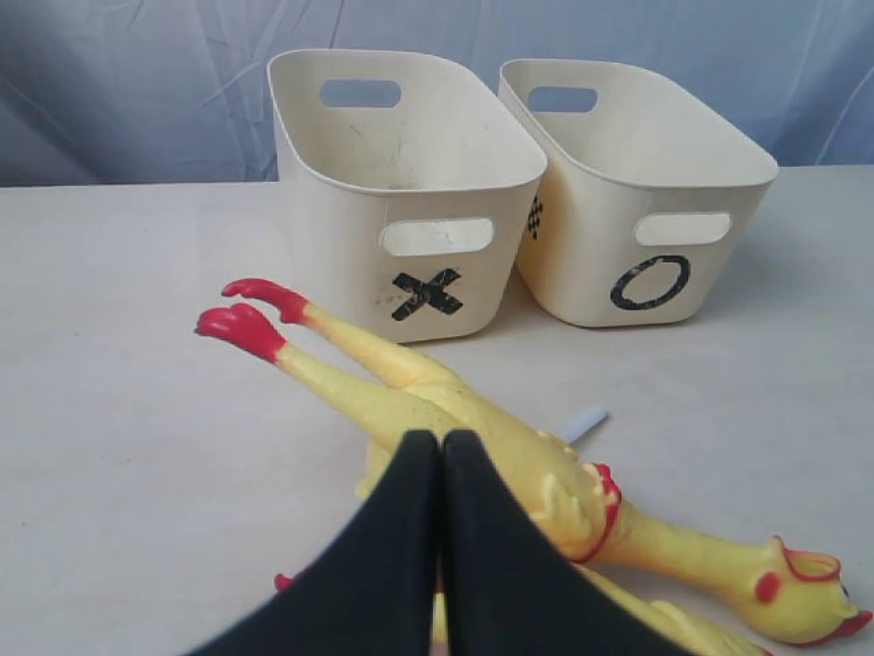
Distance the end effector must still advance to come level with the chicken at (787, 593)? (Unit: centimeters)
16.7
For the next grasp on the chicken at (787, 593), shift left or shift right?
right
How much should the hand move up or down, in its own frame, to line up with the chicken at (787, 593)? (Unit: centimeters) Count up as positive.
-18.8
